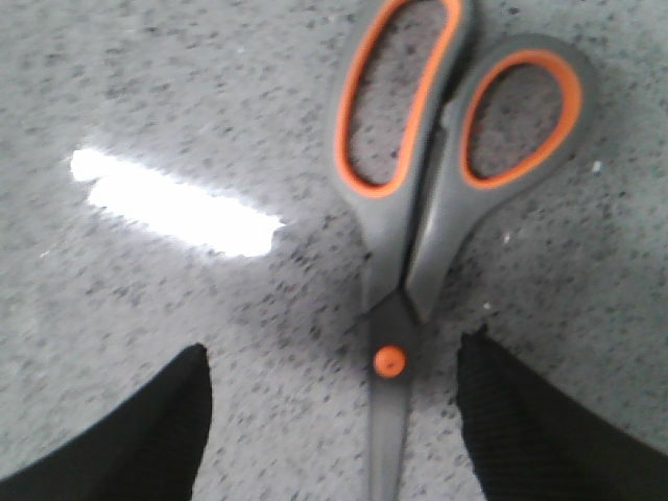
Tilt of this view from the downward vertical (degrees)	9°
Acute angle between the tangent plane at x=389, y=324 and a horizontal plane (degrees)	6°
